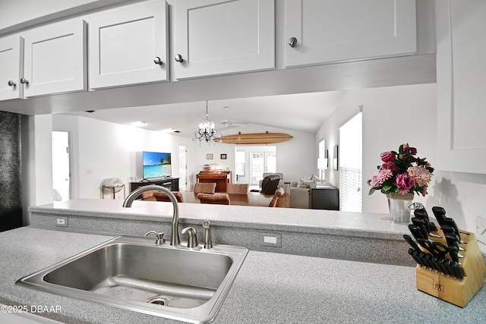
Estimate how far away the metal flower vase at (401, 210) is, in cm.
111.2
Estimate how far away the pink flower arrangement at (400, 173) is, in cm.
107.9
